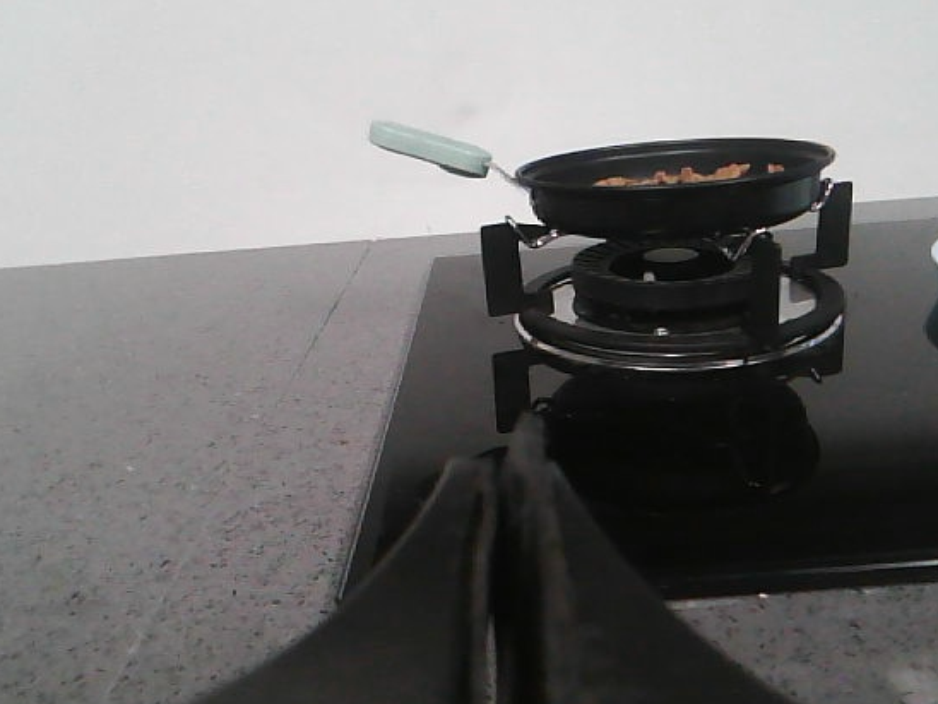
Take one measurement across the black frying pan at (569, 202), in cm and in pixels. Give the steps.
Physical span: about 14.0 cm
Opposite edges: (530, 198), (821, 180)
Span in pixels = sqrt((821 - 530)^2 + (198 - 180)^2) = 292 px
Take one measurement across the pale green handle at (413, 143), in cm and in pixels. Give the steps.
Physical span: about 6.3 cm
Opposite edges: (370, 131), (488, 166)
Span in pixels = sqrt((488 - 370)^2 + (166 - 131)^2) = 123 px
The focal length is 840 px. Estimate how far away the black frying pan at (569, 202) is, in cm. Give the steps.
Distance from the camera = focal length * physical span / span in pixels = 840 * 14.0 / 292 = 40.3 cm
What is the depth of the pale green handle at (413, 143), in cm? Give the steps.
Distance from the camera = focal length * physical span / span in pixels = 840 * 6.3 / 123 = 43.0 cm
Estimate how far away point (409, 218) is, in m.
0.732
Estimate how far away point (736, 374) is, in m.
0.390
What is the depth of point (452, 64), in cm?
68.7
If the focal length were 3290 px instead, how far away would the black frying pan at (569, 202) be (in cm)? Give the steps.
Distance from the camera = focal length * physical span / span in pixels = 3290 * 14.0 / 292 = 157.7 cm
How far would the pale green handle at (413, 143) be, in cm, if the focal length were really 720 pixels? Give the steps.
Distance from the camera = focal length * physical span / span in pixels = 720 * 6.3 / 123 = 36.9 cm
